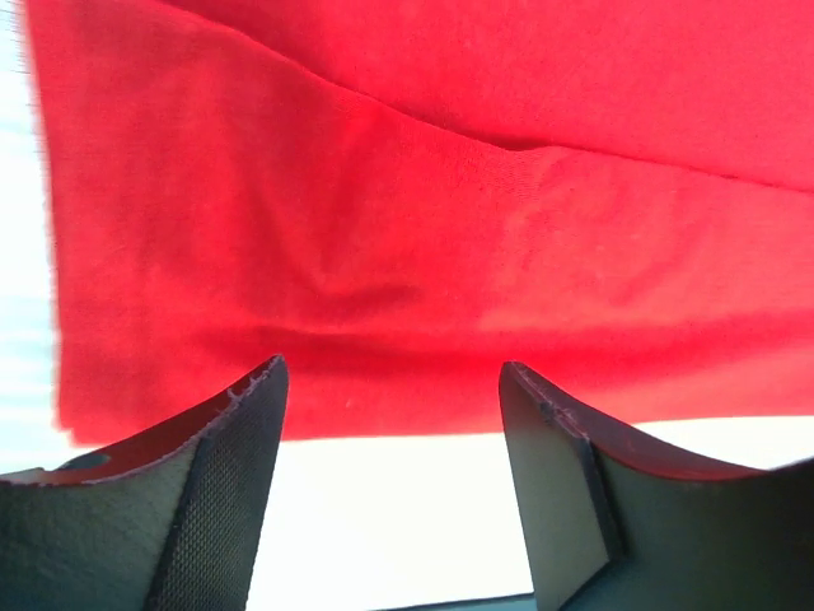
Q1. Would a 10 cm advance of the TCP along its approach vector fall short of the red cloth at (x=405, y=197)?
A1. No.

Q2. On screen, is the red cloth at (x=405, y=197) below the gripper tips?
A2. No.

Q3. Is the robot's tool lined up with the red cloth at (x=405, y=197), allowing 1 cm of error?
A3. No.

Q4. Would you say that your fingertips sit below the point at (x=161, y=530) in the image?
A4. No.

